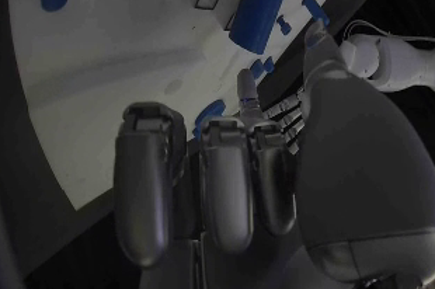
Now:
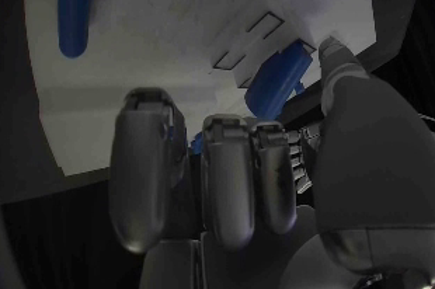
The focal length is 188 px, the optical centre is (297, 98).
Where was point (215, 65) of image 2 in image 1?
[196, 4]
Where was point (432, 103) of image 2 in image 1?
[421, 30]
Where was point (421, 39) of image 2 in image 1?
out of view
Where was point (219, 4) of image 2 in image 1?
out of view
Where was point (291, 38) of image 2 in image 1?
out of view
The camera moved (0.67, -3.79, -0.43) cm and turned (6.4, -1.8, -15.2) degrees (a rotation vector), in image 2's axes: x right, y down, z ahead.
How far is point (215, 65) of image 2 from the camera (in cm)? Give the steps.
Match in image 1: (196, 4)
Lens distortion: too large to triangulate
Depth by eye ≈ 12.8 cm
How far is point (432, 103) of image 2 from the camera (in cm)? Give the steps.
Match in image 1: (421, 30)
Lens distortion: too large to triangulate
Depth by eye ≈ 106.7 cm
